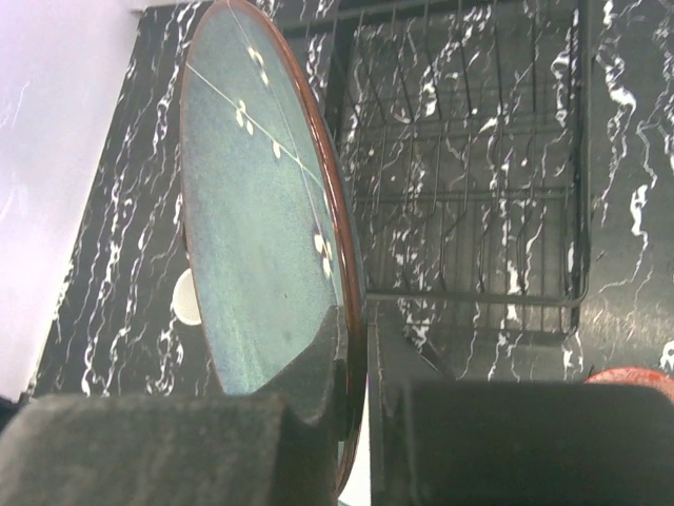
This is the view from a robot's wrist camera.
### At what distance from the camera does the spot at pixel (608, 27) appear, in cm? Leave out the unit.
49.6

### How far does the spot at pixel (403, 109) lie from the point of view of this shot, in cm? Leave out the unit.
58.3

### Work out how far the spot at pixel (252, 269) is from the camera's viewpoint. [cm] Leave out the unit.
22.4

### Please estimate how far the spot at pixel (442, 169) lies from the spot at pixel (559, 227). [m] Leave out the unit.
0.150

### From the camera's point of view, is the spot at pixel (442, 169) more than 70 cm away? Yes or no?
No

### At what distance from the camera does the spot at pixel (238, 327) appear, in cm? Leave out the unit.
24.7

